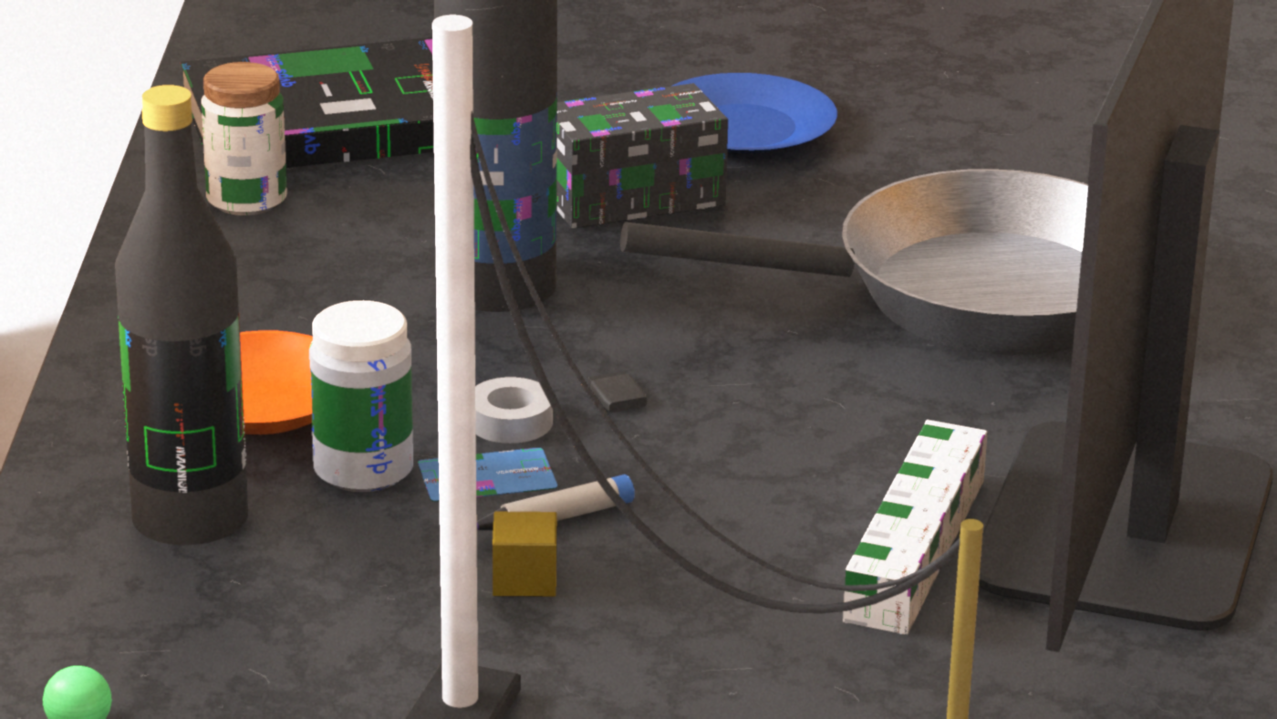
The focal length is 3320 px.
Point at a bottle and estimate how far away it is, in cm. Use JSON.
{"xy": [180, 345], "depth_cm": 207.4}
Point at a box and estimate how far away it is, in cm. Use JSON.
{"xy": [639, 155], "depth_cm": 254.5}
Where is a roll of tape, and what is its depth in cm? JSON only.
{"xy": [512, 411], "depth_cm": 226.6}
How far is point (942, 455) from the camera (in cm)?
218.1
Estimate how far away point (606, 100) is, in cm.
258.3
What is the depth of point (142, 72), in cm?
432.4
